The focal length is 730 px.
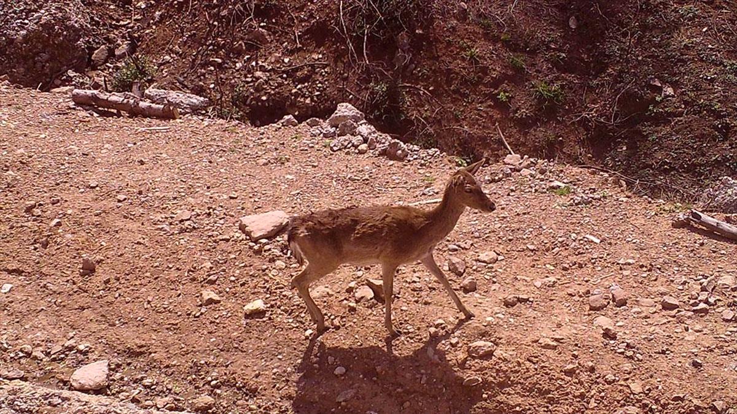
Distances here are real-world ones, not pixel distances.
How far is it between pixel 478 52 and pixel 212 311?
5.76 meters

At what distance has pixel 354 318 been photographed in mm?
6332

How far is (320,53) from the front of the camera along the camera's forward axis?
34.1 feet

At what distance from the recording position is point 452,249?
7.21 meters

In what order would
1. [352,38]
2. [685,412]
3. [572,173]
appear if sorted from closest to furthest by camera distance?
1. [685,412]
2. [572,173]
3. [352,38]

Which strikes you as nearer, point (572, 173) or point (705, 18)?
point (572, 173)

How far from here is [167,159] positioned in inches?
336

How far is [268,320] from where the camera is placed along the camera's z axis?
633cm

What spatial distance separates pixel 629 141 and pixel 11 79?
27.7 feet

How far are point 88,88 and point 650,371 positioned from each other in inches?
316

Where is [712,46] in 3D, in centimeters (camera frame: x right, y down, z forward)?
(501, -234, 1058)

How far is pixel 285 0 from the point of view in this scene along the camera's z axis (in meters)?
10.8

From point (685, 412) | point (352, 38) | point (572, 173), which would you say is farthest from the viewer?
point (352, 38)

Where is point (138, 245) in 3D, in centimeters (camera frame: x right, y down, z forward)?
(-226, 38, 714)

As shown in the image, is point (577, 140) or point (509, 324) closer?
point (509, 324)

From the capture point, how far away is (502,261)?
7.07 meters

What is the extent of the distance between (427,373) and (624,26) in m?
7.19

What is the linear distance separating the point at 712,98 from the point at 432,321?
6.05m

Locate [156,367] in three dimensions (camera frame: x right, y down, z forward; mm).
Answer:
(-1752, 1327, 6012)

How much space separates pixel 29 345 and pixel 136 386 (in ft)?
3.51

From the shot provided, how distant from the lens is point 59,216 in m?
7.46

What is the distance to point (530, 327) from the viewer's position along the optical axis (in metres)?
6.11

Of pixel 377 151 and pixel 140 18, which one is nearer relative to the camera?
pixel 377 151
